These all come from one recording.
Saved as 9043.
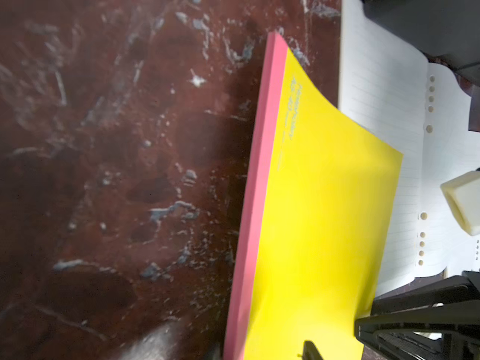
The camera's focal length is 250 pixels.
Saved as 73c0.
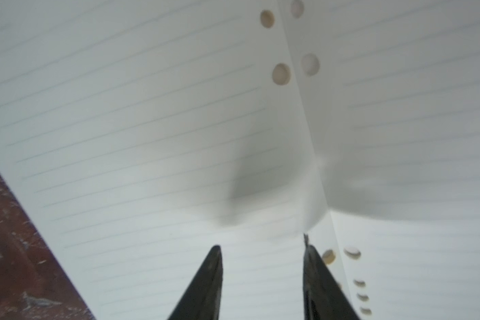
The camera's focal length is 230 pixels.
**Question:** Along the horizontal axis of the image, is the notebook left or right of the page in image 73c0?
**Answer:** right

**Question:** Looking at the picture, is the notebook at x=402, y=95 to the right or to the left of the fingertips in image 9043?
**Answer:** right

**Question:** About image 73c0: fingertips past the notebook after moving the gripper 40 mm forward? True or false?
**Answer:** true

